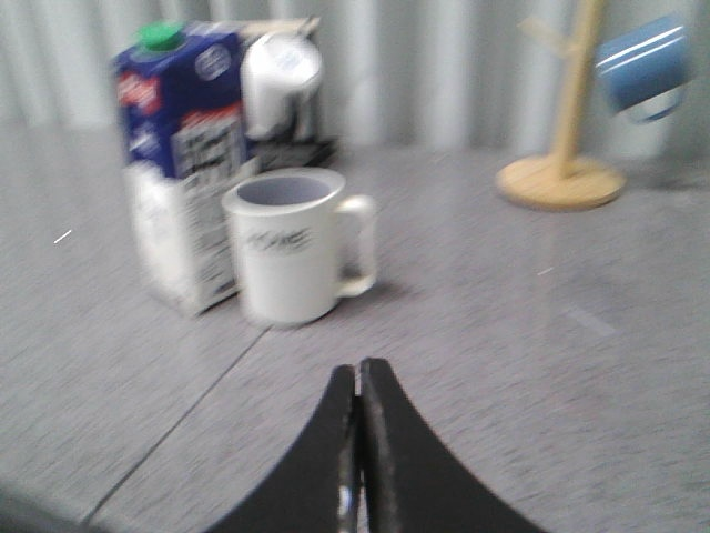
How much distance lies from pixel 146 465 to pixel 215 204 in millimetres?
191

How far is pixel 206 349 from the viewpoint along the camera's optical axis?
0.399m

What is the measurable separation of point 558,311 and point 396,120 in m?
0.498

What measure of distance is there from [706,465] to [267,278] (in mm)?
282

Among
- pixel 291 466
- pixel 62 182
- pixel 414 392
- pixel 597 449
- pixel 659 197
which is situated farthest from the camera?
pixel 62 182

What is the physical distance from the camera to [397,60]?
31.17 inches

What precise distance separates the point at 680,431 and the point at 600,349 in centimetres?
7.6

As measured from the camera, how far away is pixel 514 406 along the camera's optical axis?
0.327 metres

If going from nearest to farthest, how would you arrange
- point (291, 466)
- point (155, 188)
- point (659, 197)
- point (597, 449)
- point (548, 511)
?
point (291, 466) → point (548, 511) → point (597, 449) → point (155, 188) → point (659, 197)

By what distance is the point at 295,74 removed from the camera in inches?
24.99

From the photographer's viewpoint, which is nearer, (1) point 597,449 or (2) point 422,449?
(2) point 422,449

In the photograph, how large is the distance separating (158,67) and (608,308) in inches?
14.13

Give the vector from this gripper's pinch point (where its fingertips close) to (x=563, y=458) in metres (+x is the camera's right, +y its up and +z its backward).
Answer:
(0.109, -0.076, -0.176)

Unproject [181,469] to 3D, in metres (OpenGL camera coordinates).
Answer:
(-0.094, -0.118, -0.303)

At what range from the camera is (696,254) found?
0.476m

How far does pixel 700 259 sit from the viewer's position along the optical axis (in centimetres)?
46.8

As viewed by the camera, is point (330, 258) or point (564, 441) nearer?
point (564, 441)

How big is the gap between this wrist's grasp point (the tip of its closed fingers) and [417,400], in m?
0.232

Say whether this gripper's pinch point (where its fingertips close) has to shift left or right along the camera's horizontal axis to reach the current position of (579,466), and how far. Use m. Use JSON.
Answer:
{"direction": "right", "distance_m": 0.116}

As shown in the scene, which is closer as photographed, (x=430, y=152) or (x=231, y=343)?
(x=231, y=343)

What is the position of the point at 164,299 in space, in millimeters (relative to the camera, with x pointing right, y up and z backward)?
(-159, -39, -467)

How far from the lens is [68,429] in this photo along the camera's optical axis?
0.335m

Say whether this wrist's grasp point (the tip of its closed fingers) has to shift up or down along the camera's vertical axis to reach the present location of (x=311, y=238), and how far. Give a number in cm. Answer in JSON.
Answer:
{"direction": "up", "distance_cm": 4.3}

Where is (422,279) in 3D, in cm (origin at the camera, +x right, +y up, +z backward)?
(6.0, -2.2, -46.7)

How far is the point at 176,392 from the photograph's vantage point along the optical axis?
0.359 meters

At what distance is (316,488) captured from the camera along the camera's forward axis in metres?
0.070

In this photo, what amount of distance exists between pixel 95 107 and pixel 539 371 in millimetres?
988
